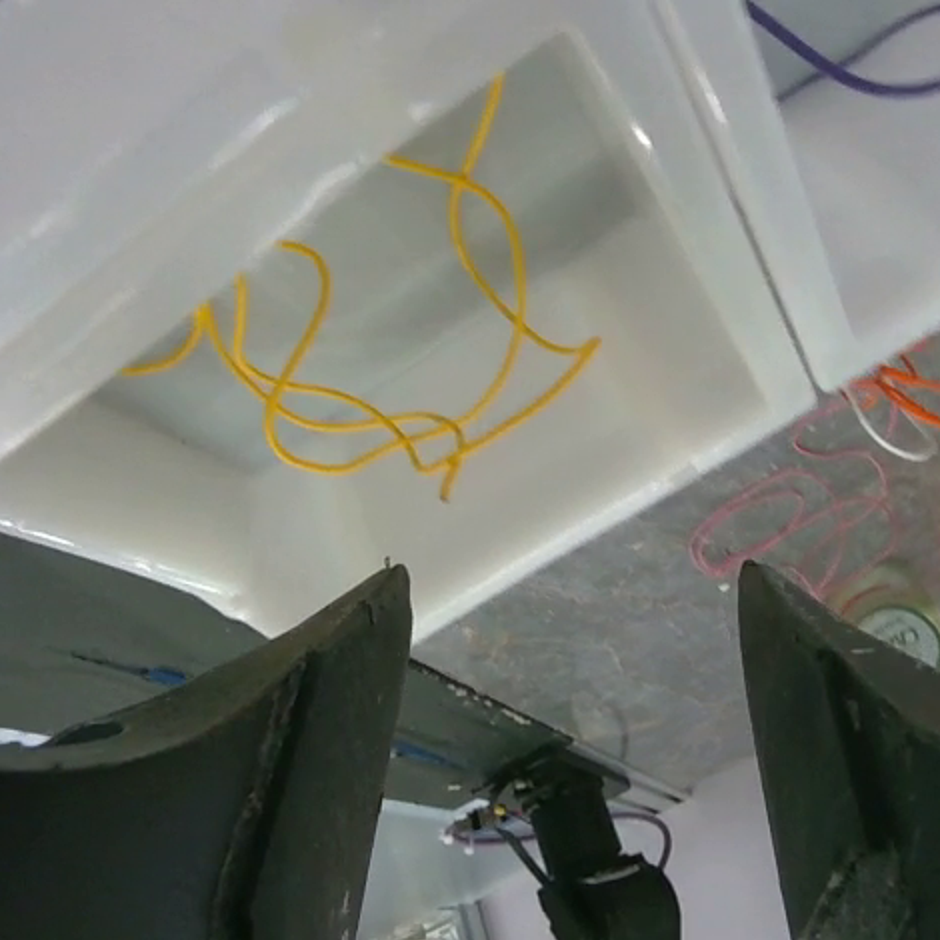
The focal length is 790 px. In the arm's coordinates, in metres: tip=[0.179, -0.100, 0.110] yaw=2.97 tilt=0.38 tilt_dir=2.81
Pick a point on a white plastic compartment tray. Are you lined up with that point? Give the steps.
White plastic compartment tray: pixel (111, 219)
Spot straight below the gripper: (431, 267)
Offset right in the picture: about -0.047 m
Offset up in the picture: about 0.076 m
Picture right, in the arm's axes = (cos(yaw), sin(yaw)) = (cos(2.97), sin(2.97)) = (-0.985, 0.171)
Picture up, in the arm's axes = (-sin(yaw), cos(yaw)) = (-0.171, -0.985)
Move = offset right * picture right + offset up * picture up = -0.047 * (-0.985, 0.171) + 0.076 * (-0.171, -0.985) = (0.033, -0.083) m
New position = tip + move = (0.179, -0.100) + (0.033, -0.083) = (0.212, -0.183) m
Distance to move = sqrt(0.033^2 + (-0.083)^2) = 0.089 m
Lined up (within 0.02 m)? 0.089 >= 0.02, so no
